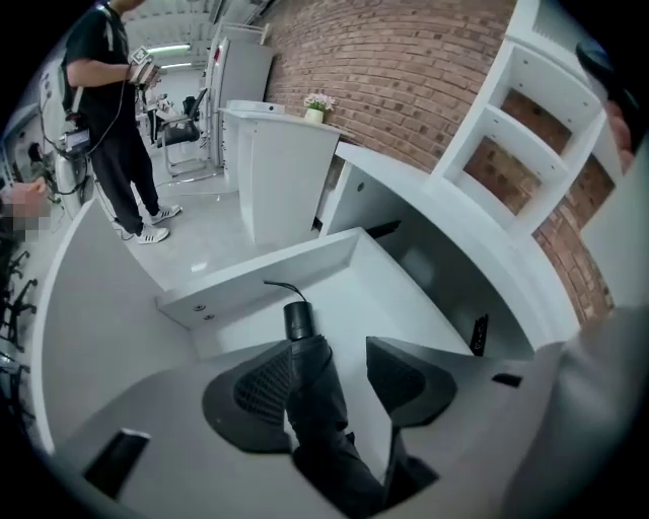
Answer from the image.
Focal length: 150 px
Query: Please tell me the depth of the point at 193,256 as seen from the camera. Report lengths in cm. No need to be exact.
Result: 74 cm
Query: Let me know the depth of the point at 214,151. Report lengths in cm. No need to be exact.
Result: 135 cm
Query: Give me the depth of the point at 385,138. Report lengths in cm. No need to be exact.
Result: 63 cm
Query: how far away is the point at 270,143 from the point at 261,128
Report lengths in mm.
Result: 79 mm
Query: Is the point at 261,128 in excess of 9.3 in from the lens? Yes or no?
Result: yes
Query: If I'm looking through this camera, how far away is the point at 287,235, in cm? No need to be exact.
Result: 107 cm
